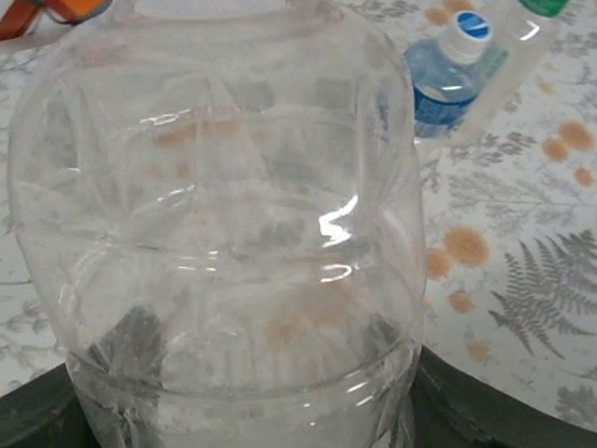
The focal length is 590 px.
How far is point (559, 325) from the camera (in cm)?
48.9
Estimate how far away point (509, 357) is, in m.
0.46
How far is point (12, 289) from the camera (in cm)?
41.0
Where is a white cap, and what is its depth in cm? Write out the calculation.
Pixel: (465, 37)
Edges: (448, 26), (484, 50)
Size in pixels = √((484 - 448)² + (50 - 26)²) = 43 px
Physical size ≈ 3.0 cm
Depth = focal length × physical size / size in pixels = 590 × 3.0 / 43 = 41.2 cm
